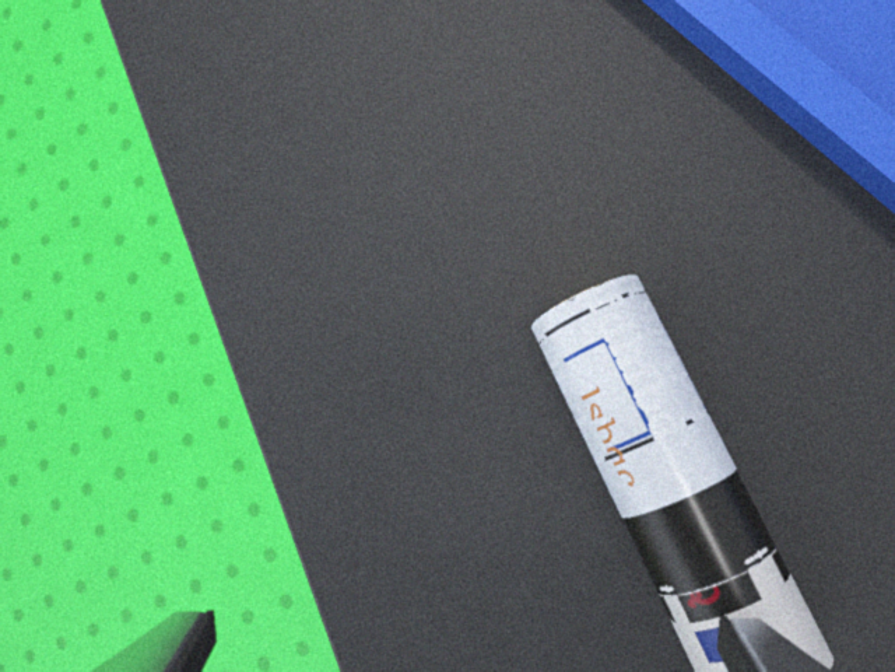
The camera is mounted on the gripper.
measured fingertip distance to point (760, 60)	11 centimeters.
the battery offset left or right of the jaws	Right 3 centimeters.
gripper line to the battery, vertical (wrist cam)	Up 2 centimeters.
